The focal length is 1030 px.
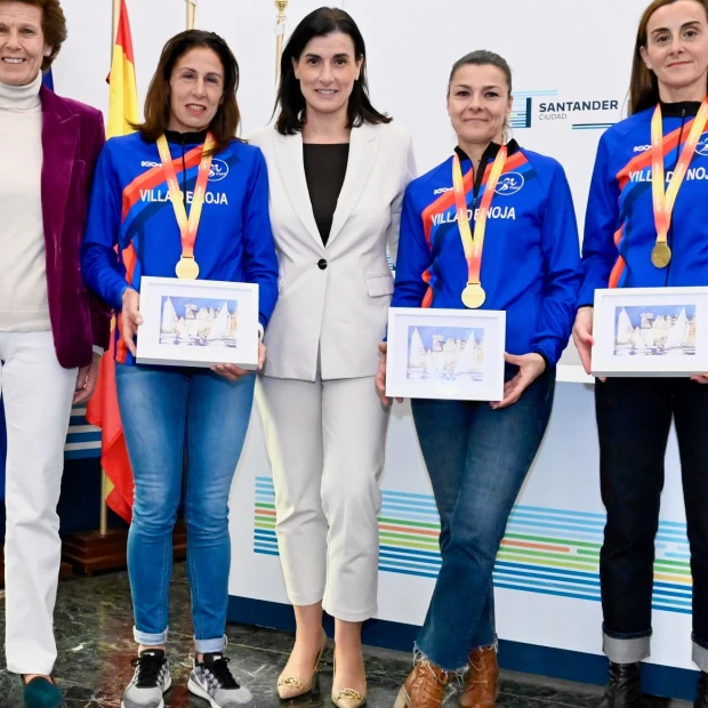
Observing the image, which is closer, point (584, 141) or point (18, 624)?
point (18, 624)

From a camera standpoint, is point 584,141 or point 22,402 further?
point 584,141

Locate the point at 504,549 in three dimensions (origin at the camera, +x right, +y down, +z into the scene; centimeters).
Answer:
(42, 55, 288)

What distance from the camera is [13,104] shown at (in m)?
2.45

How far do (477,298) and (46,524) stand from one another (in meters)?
1.18

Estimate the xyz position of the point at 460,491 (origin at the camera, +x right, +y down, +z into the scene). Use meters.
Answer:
(0.25, 0.32, 2.36)

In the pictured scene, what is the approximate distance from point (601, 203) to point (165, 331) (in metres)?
1.04

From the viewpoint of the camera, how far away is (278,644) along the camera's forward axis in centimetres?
314

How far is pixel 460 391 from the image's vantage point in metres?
2.29

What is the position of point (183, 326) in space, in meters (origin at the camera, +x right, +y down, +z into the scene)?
(-0.39, -0.06, 2.34)

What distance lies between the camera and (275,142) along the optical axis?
257 centimetres

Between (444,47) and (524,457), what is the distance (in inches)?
101

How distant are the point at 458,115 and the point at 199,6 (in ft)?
9.77

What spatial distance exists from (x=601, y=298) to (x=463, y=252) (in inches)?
12.9

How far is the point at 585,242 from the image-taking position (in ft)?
7.94

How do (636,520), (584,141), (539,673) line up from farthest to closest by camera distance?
(584,141)
(539,673)
(636,520)

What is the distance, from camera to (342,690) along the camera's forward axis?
102 inches

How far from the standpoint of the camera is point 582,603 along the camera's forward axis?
2.81 m

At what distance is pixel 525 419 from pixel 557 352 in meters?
0.17

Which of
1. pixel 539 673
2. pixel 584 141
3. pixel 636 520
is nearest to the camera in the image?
pixel 636 520

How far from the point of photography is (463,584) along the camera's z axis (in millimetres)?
2339

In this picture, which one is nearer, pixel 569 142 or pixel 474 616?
pixel 474 616

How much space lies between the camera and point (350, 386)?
8.26 ft
